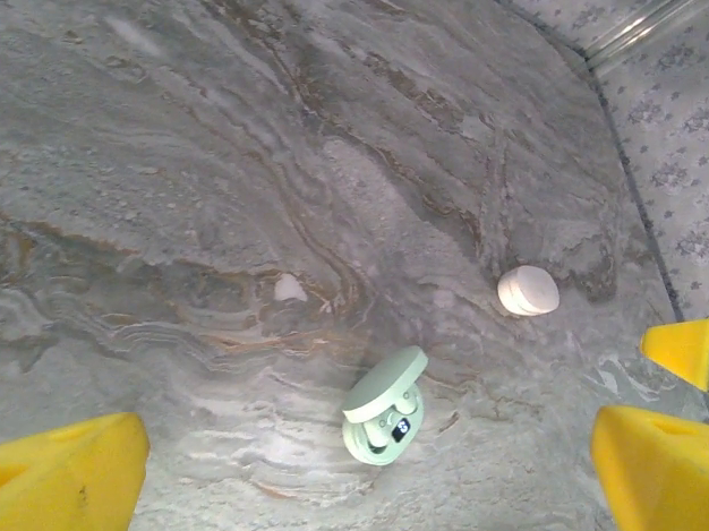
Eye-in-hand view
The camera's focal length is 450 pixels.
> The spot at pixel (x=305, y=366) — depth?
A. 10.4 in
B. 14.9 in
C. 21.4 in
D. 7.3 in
A
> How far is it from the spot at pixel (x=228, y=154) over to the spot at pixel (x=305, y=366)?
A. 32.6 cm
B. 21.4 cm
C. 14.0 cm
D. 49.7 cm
C
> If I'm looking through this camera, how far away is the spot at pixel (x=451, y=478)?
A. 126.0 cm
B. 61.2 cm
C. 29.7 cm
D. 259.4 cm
C
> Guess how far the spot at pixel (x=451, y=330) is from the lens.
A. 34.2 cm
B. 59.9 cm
A
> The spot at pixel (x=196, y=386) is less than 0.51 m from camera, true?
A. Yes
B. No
A
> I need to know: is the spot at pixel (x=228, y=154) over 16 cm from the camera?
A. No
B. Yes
B
